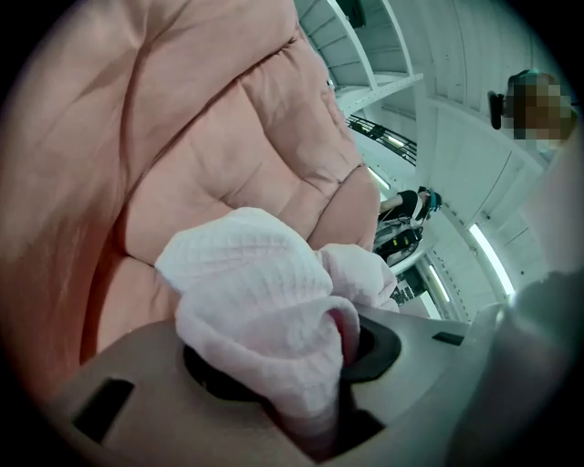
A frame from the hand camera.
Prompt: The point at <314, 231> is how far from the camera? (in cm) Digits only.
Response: 35.4

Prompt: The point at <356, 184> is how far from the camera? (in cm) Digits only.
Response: 37.9

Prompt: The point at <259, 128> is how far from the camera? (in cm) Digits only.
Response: 19.9

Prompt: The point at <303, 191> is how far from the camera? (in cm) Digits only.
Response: 30.7

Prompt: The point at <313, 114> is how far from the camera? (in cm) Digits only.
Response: 20.8

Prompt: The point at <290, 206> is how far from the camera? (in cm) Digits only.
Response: 29.3

